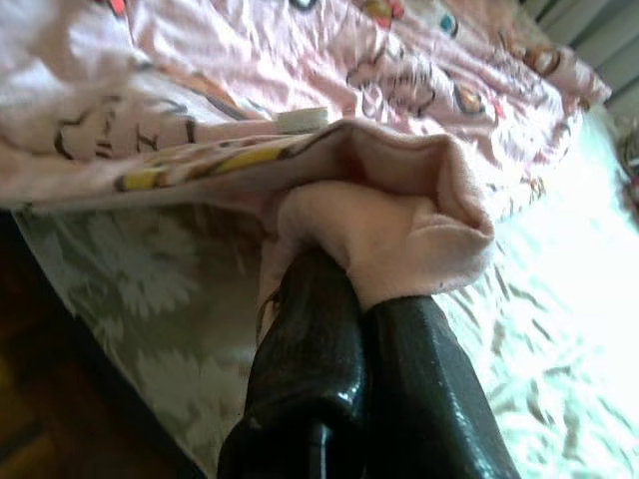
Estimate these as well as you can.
Which is further off, pixel 547,61 or pixel 477,77?
(A) pixel 547,61
(B) pixel 477,77
Answer: (A)
What's the camera's distance to pixel 427,192?
(A) 2.8 centimeters
(B) 12.5 centimeters
(C) 4.6 centimeters
(D) 7.6 centimeters
Answer: (D)
How long would a straight line from pixel 376,138 to pixel 427,192 be?
(A) 2.9 centimeters
(B) 1.4 centimeters
Answer: (B)
How far back from the lens is pixel 481,87?
(A) 139.7 centimeters
(B) 81.2 centimeters
Answer: (B)
Work out how far pixel 325,198 is from pixel 547,61.
(A) 31.5 centimeters
(B) 229.0 centimeters
(C) 118.2 centimeters
(D) 61.0 centimeters
Answer: (C)
how far apart pixel 481,87 and pixel 281,211
(A) 85.9 centimeters
(B) 164.9 centimeters
(C) 316.3 centimeters
Answer: (A)
Say the depth of pixel 376,138.
(A) 5.0 centimeters
(B) 7.6 centimeters
Answer: (B)
